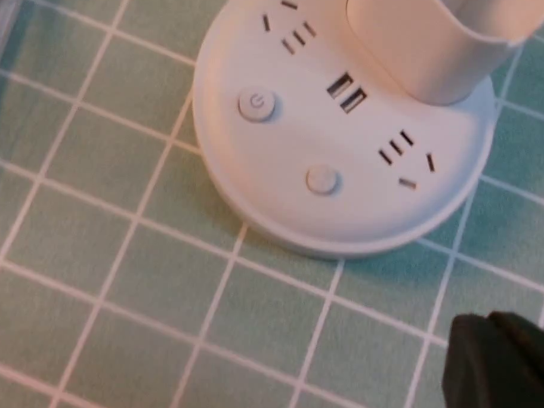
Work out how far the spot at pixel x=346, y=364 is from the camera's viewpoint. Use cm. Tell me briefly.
The distance between the lens and the spot at pixel x=346, y=364 is 24.0 cm.
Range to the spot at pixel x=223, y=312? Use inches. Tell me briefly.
The range from the camera to the spot at pixel x=223, y=312 is 9.5 in.
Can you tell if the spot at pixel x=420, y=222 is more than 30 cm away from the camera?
no
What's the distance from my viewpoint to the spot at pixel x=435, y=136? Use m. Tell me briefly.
The distance from the camera to the spot at pixel x=435, y=136 is 0.233 m.
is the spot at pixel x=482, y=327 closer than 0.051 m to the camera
no
